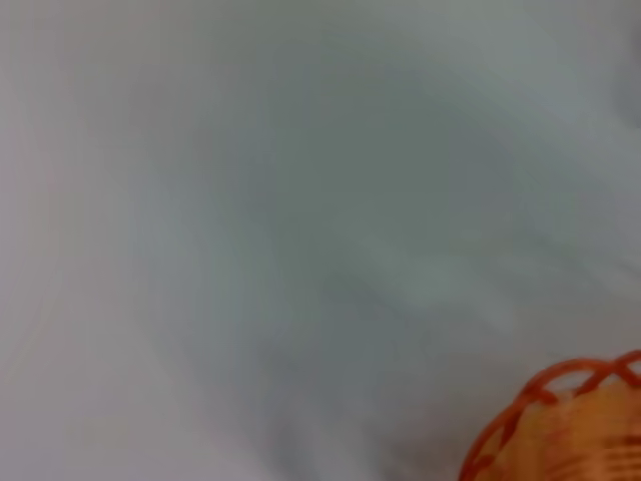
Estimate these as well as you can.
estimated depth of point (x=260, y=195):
0.246 m
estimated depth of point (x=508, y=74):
0.269 m
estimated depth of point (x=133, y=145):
0.252 m
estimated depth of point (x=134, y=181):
0.247 m
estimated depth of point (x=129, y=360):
0.224 m
